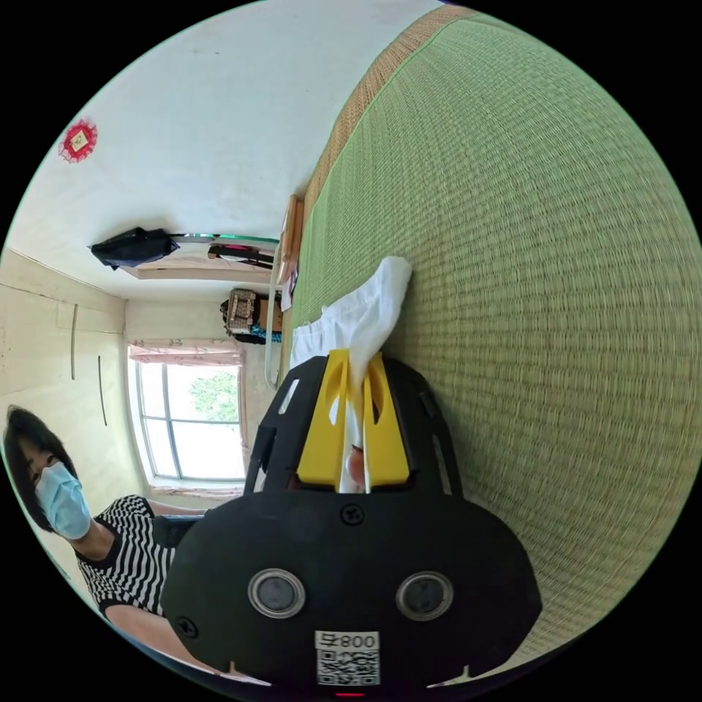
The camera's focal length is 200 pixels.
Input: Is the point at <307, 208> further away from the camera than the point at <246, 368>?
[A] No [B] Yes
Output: A
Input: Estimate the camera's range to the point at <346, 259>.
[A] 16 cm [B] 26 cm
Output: B
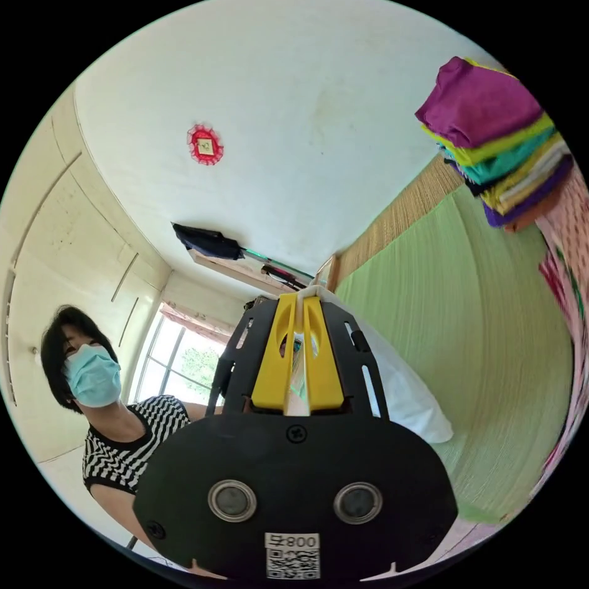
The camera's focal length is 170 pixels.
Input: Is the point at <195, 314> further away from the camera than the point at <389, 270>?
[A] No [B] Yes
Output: B
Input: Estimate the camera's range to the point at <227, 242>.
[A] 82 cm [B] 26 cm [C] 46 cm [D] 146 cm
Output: D
